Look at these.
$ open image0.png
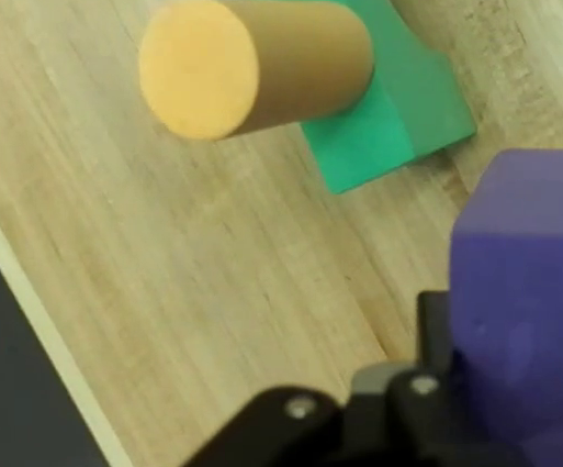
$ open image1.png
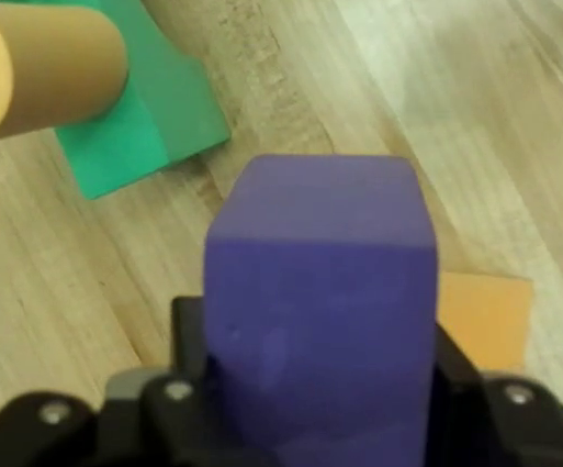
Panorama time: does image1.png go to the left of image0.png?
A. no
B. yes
A. no
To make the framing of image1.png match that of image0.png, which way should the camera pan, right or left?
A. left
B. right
A. left
